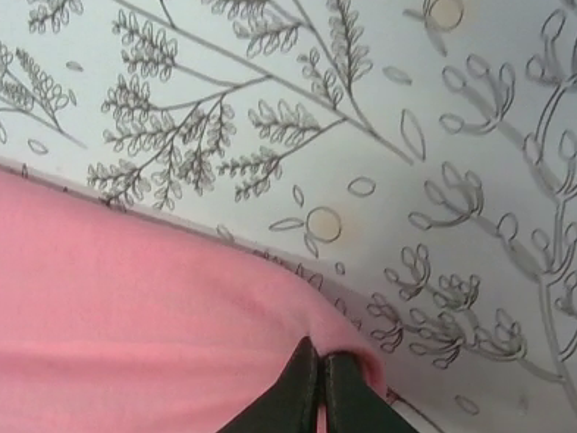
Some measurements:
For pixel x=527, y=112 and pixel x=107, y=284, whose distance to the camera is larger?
Pixel x=107, y=284.
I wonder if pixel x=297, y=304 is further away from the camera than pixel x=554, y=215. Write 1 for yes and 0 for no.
1
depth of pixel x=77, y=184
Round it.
17cm.
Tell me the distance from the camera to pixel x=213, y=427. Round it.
17cm.
